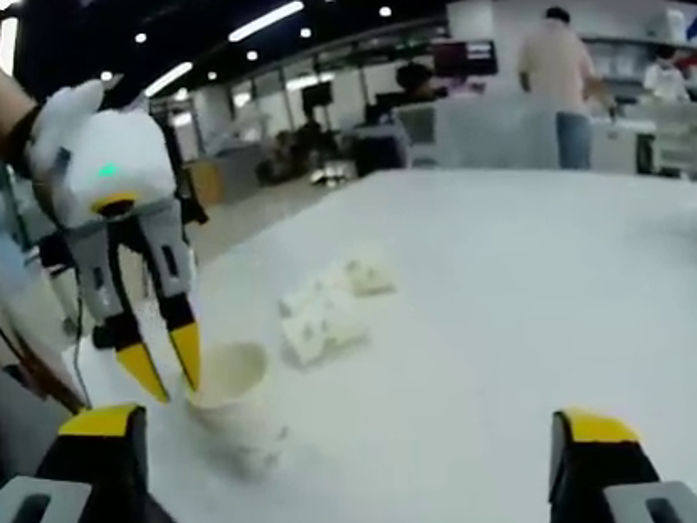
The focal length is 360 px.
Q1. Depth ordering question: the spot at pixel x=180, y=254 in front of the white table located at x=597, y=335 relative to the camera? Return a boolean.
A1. True

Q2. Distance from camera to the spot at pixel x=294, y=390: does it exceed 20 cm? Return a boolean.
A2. True

